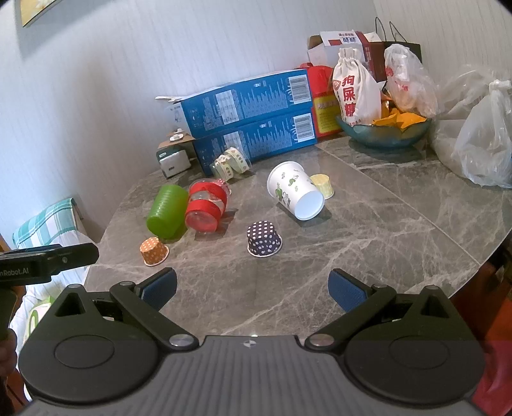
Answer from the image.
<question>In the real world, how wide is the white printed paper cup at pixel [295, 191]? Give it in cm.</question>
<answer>5.6 centimetres</answer>
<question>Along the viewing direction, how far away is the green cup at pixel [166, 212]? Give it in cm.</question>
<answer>39.0 centimetres</answer>
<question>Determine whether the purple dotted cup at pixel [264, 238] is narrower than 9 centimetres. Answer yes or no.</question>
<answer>Yes</answer>
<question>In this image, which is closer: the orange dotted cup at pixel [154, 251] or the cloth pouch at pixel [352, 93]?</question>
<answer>The orange dotted cup</answer>
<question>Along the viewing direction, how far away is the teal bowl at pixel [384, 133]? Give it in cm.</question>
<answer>40.5 centimetres</answer>
